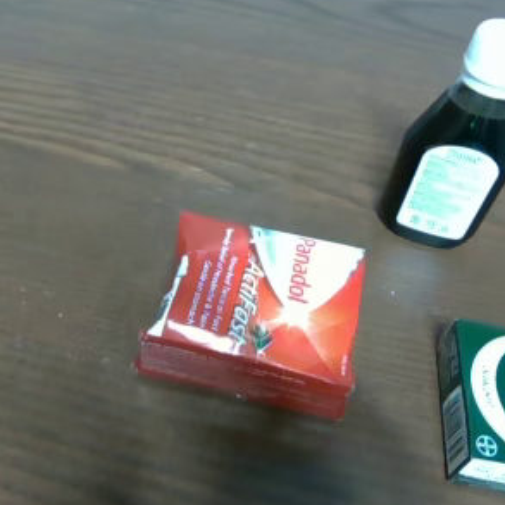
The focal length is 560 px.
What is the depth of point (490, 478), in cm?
20.8
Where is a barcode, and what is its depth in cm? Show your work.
Location: (454, 402)
Opposite edges: (451, 394), (458, 466)
Apparent span = √((458 − 451)² + (466 − 394)²) = 72 px
True span ≈ 2.8 cm
Distance from the camera = focal length × true span ÷ apparent span = 560 × 2.8 ÷ 72 = 21.8 cm
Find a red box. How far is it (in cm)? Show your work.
Location: (252, 335)
Opposite edges: (167, 293), (354, 335)
Apparent span = √((354 − 167)² + (335 − 293)²) = 192 px
True span ≈ 7.6 cm
Distance from the camera = focal length × true span ÷ apparent span = 560 × 7.6 ÷ 192 = 22.2 cm
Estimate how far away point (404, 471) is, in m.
0.219
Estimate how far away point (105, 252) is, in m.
0.276
